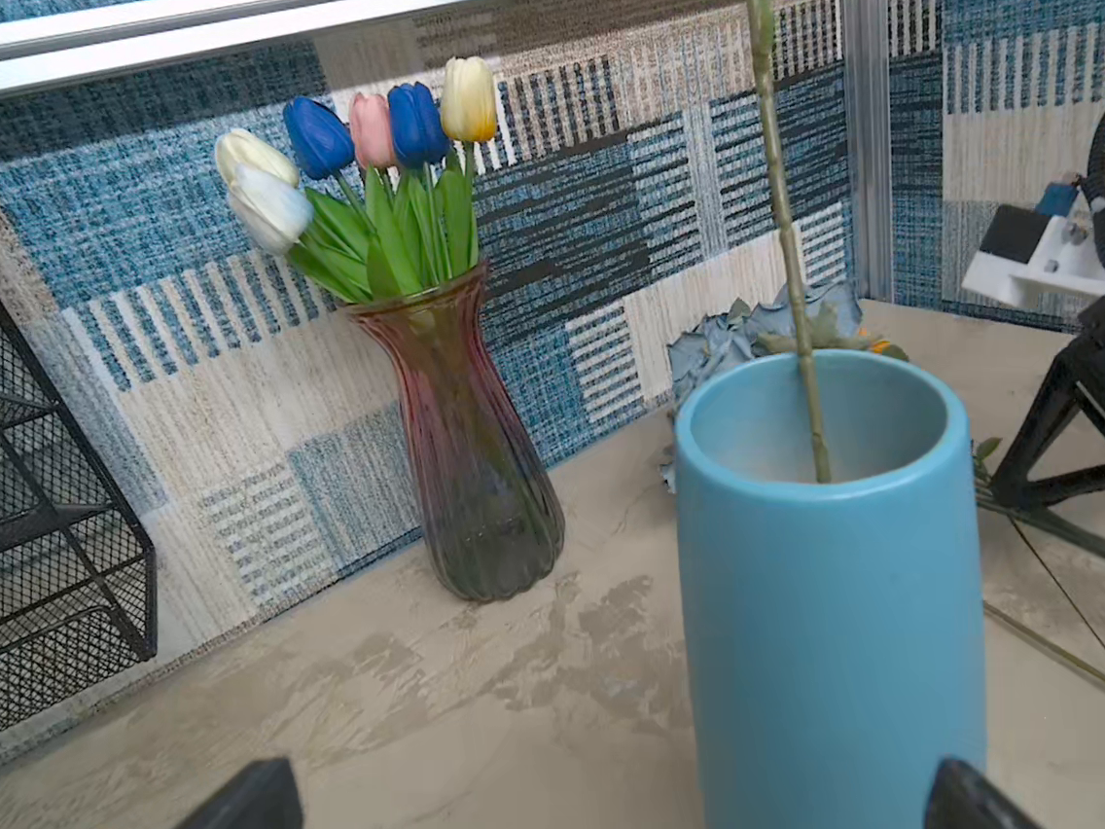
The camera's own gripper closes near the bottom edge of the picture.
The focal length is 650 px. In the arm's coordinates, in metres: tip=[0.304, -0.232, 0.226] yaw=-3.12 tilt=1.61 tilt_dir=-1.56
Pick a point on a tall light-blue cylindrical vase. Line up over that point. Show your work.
Tall light-blue cylindrical vase: pixel (832, 604)
Spot straight below the gripper: below the image
Error right in the image ≈ 0.046 m
Error up in the image ≈ 0.052 m
Image right, in the arm's axes = (cos(yaw), sin(yaw)) = (cos(-3.12), sin(-3.12)) = (-1.000, -0.022)
Image up, in the arm's axes = (-sin(yaw), cos(yaw)) = (0.022, -1.000)
Move = error right * image right + error up * image up = 0.046 * (-1.000, -0.022) + 0.052 * (0.022, -1.000) = (-0.045, -0.053) m
New position = tip + move = (0.304, -0.232) + (-0.045, -0.053) = (0.259, -0.285) m
Length of the move = sqrt((-0.045)^2 + (-0.053)^2) = 0.070 m
Lined up already (within 0.02 m)? 0.070 >= 0.02, so no
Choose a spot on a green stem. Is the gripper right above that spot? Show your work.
Green stem: pixel (819, 450)
Spot straight below the gripper: below the image
Error right in the image ≈ 0.060 m
Error up in the image ≈ 0.107 m
Image right, in the arm's axes = (cos(yaw), sin(yaw)) = (cos(-3.12), sin(-3.12)) = (-1.000, -0.022)
Image up, in the arm's axes = (-sin(yaw), cos(yaw)) = (0.022, -1.000)
Move = error right * image right + error up * image up = 0.060 * (-1.000, -0.022) + 0.107 * (0.022, -1.000) = (-0.058, -0.108) m
New position = tip + move = (0.304, -0.232) + (-0.058, -0.108) = (0.246, -0.340) m
Length of the move = sqrt((-0.058)^2 + (-0.108)^2) = 0.123 m
Lined up (within 0.02 m)? 0.123 >= 0.02, so no
